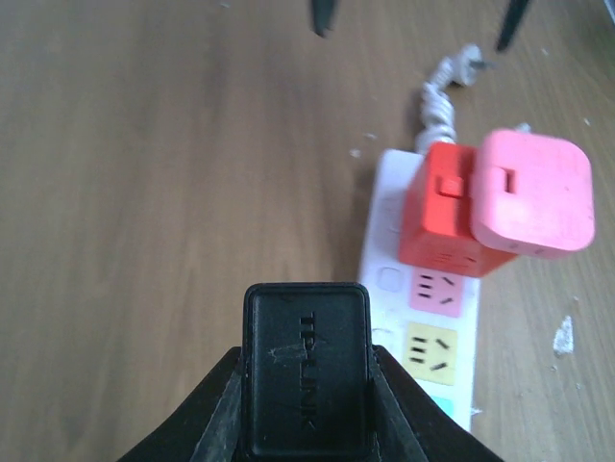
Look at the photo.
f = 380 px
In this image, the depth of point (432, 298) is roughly 24.7 centimetres.
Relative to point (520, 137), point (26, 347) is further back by 6.8 centimetres.
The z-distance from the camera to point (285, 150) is 32.6 centimetres.
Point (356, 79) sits 35.4 centimetres from the camera.
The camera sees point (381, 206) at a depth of 27.1 centimetres.
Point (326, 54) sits 36.6 centimetres from the camera.
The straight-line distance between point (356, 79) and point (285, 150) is 10.1 centimetres.
